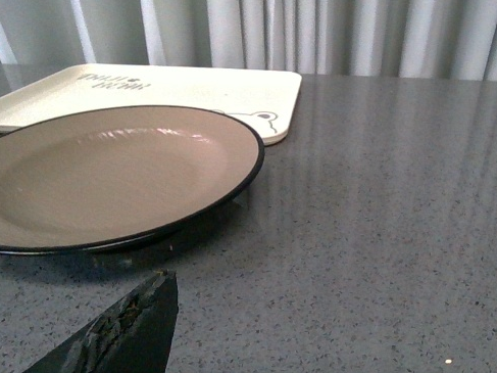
Along the approach vector, what's the offset from the TCP to the plate near 101,180? Report lengths in centimeters.

21.6 centimetres

Estimate how far the plate near 101,180 sits to the left or right of the gripper tips. Report lengths in centimeters.

left by 17.2 centimetres

